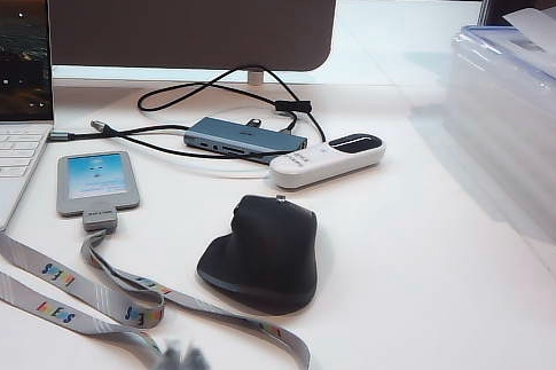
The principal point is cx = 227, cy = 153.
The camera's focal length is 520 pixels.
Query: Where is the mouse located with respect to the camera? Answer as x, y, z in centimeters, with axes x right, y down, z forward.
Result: (2.2, 6.5, 34.2)
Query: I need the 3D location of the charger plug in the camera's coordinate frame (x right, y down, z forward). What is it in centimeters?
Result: (-14.5, -3.1, 58.1)
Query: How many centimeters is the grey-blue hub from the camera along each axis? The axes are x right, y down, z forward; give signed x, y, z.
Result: (1.6, -1.4, 53.7)
